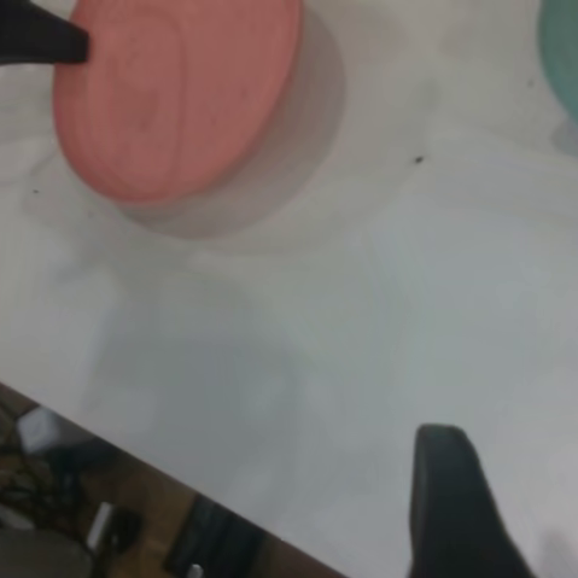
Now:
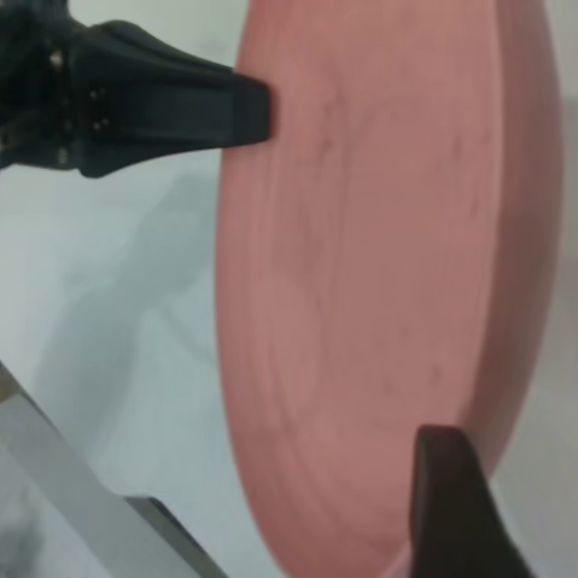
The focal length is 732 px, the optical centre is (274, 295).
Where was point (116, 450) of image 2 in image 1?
out of view
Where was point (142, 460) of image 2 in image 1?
out of view
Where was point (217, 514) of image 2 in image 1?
[38, 369]
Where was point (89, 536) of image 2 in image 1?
out of view
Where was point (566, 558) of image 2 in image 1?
[320, 341]
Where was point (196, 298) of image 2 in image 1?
[8, 203]
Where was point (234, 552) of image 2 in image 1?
[56, 394]
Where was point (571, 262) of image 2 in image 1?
[322, 165]
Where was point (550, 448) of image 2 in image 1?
[310, 278]
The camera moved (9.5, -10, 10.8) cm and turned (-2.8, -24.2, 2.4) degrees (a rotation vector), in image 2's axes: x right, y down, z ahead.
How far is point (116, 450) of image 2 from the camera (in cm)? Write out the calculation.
Match in image 1: out of view, so can't triangulate
Depth by eye: about 51.4 cm
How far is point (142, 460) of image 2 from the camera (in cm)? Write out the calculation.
Match in image 1: out of view, so can't triangulate
Depth by eye: about 49.0 cm
